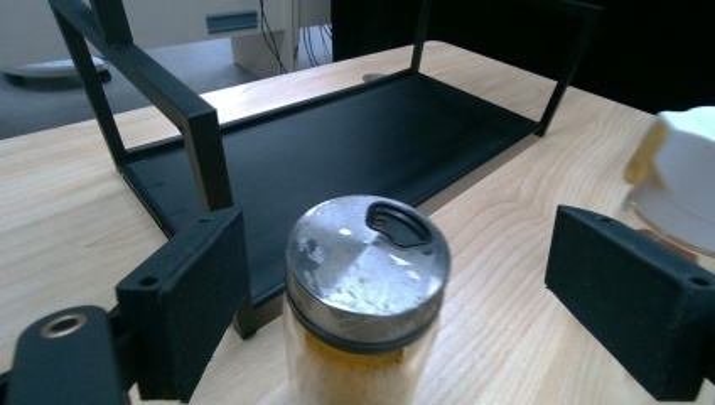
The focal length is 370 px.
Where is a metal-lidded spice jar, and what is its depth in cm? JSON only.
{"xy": [363, 292], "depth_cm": 11.6}
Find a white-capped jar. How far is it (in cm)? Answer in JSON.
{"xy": [680, 181], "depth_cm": 17.9}
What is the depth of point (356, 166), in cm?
35.6
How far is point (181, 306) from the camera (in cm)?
6.7
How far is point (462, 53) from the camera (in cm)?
72.2
